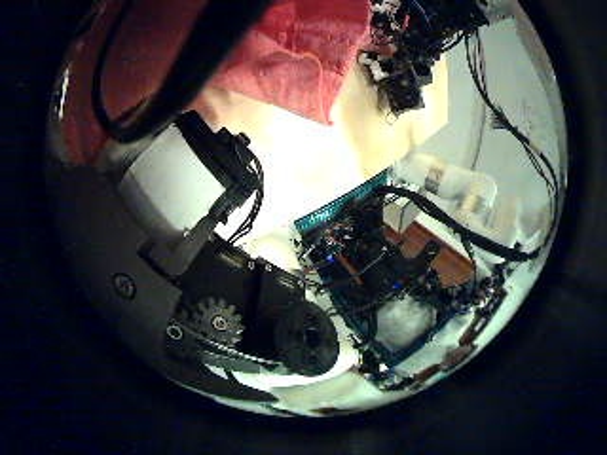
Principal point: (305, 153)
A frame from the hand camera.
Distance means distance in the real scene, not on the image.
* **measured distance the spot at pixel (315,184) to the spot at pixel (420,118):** 365 mm
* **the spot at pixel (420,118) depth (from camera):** 343 mm
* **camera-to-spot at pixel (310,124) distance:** 219 mm
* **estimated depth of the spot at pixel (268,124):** 194 mm
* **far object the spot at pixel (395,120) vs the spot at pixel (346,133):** The spot at pixel (395,120)
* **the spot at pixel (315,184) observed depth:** 261 mm
